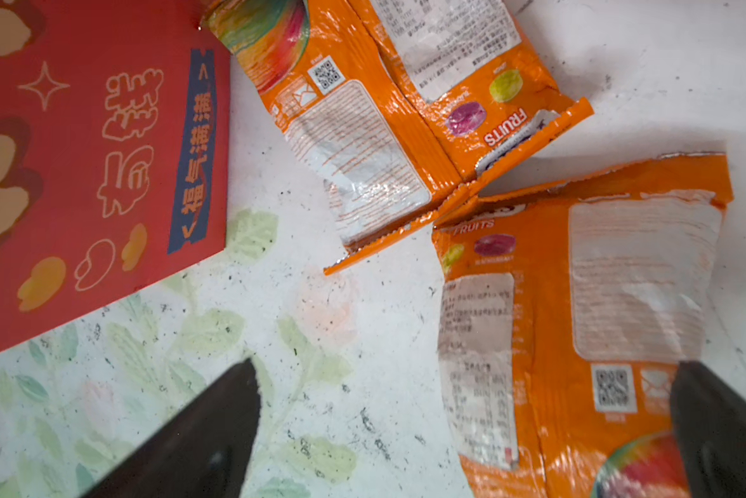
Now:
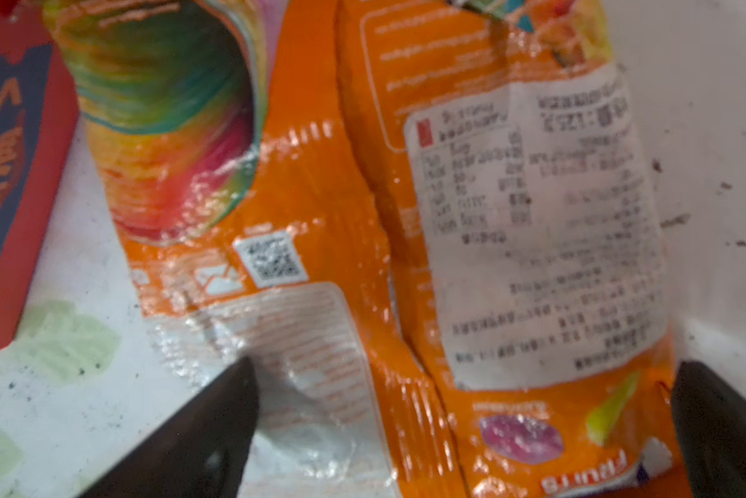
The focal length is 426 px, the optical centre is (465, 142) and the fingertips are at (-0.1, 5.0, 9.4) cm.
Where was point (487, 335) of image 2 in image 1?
[430, 69]
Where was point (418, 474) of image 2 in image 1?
[424, 162]
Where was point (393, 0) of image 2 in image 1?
out of view
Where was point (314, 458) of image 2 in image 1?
[372, 176]
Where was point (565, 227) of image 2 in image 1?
[446, 3]
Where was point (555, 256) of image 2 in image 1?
[449, 21]
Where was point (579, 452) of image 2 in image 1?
[494, 111]
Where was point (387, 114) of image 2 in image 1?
out of view
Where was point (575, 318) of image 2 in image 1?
[468, 45]
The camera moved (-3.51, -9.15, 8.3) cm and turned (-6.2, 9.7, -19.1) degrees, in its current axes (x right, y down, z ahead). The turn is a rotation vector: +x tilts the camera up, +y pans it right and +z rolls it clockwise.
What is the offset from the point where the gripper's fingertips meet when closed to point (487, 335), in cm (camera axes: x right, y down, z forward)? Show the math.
Match in image 1: (430, 69)
Lens distortion: small
With the camera's turn undone = (430, 69) rotated by (6.2, -9.7, 19.1) degrees = (390, -1)
Disparity in y = -1 - 335 = -336 px
Pixels from centre = -1 - 142 = -143 px
Depth = (focal length × move down - pixels from centre × move ahead) / disparity = (426 × (-9.15) - (-143) × 8.3) / (-336) = (-3897.9 - (-1186.9)) / (-336) = -2711 / (-336) = 8.1 cm
Right of the camera ≈ 0.4 cm
Down from the camera ≈ 3.4 cm
From the fingertips = (right, down, depth) - fingertips = (0.4, 3.4, 8.1) - (-0.1, 5.0, 9.4) = (0.5, -1.6, -1.3) cm
Would closing now pinch that exact spot? no
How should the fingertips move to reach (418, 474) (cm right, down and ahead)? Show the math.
Match in image 1: (424, 162)
Lens distortion: small
With the camera's turn undone = (424, 162) rotated by (6.2, -9.7, 19.1) degrees = (354, 89)
Disparity in y = 89 - 474 = -385 px
Pixels from centre = 89 - 142 = -53 px
Depth = (focal length × move down - pixels from centre × move ahead) / disparity = (426 × (-9.15) - (-53) × 8.3) / (-385) = (-3897.9 - (-439.9)) / (-385) = -3458 / (-385) = 9.0 cm
Right of the camera ≈ -1.0 cm
Down from the camera ≈ 6.5 cm
From the fingertips = (right, down, depth) - fingertips = (-1.0, 6.5, 9.0) - (-0.1, 5.0, 9.4) = (-0.9, 1.5, -0.4) cm
Would closing now pinch that exact spot? maybe
